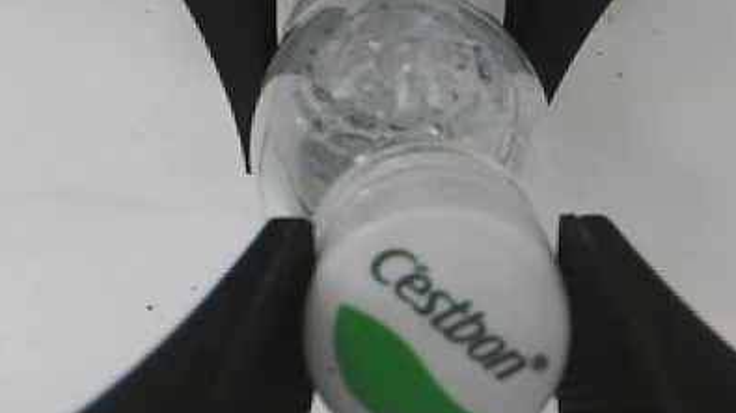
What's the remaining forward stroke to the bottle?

4 centimeters

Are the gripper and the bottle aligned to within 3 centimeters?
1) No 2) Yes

2

